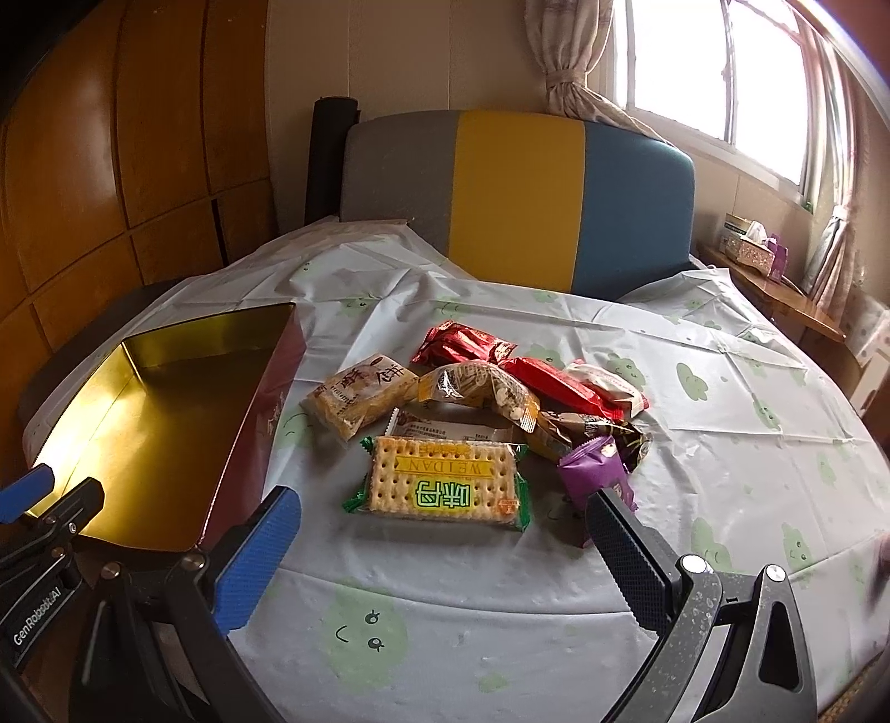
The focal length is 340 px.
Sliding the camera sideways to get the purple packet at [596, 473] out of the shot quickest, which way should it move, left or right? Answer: Left
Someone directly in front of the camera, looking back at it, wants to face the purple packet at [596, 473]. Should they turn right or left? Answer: Left
